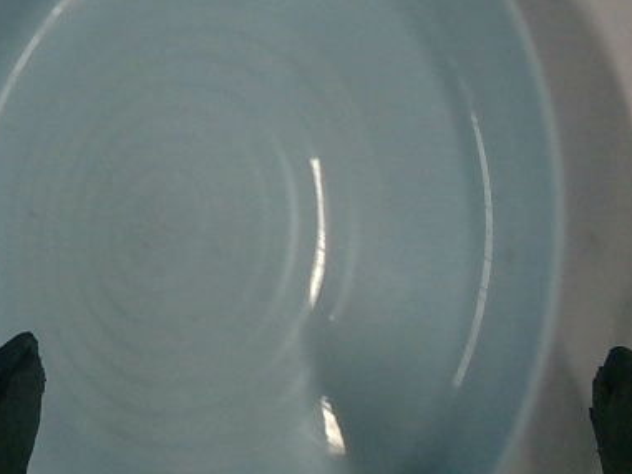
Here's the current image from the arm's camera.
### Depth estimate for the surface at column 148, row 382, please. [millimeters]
Approximately 157 millimeters.

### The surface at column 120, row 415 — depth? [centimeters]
Roughly 16.0 centimeters.

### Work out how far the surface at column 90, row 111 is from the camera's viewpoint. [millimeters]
Depth: 175 millimeters.

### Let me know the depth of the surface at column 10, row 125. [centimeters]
That's 18.9 centimeters.

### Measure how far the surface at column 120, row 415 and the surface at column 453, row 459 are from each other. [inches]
Just about 3.2 inches.

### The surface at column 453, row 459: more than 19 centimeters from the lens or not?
no

